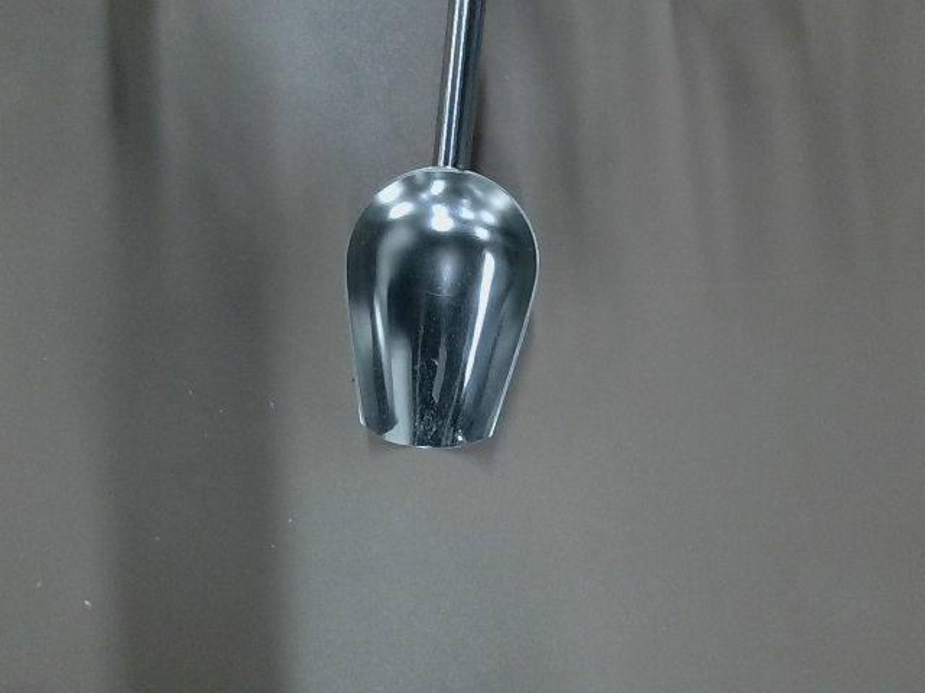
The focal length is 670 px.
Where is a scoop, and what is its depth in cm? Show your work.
Position in the image: (441, 325)
Edge pixels: (356, 224), (529, 224)
Span in pixels = 529 − 356 = 173 px
Physical span ≈ 8.6 cm
Depth = focal length × physical span ÷ span in pixels = 670 × 8.6 ÷ 173 = 33.3 cm
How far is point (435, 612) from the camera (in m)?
0.367
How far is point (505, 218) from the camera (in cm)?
33.1
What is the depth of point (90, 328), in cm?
35.6
